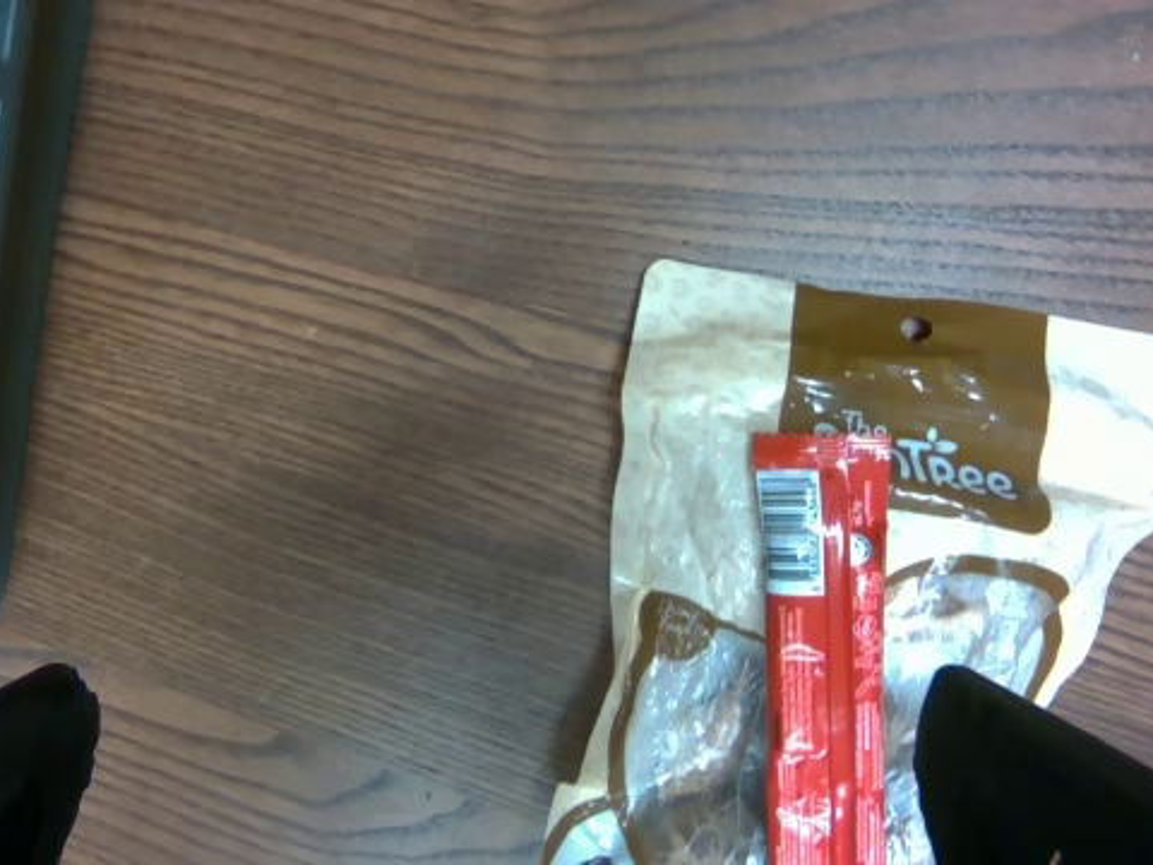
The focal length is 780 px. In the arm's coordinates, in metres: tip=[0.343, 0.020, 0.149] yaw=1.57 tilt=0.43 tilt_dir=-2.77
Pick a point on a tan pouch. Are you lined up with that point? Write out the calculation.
Tan pouch: pixel (1036, 407)
Spot straight below the gripper: (571, 513)
Error right in the picture ≈ 0.127 m
Error up in the picture ≈ 0.036 m
Picture right, in the arm's axes = (cos(yaw), sin(yaw)) = (cos(1.57), sin(1.57)) = (0.001, 1.000)
Picture up, in the arm's axes = (-sin(yaw), cos(yaw)) = (-1.000, 0.001)
Move = error right × picture right + error up × picture up = 0.127 × (0.001, 1.000) + 0.036 × (-1.000, 0.001) = (-0.036, 0.127) m
New position = tip + move = (0.343, 0.020) + (-0.036, 0.127) = (0.307, 0.147) m
Length of the move = √((-0.036)² + 0.127²) = 0.132 m
Lined up (within 0.02 m)? 0.132 ≥ 0.02, so no
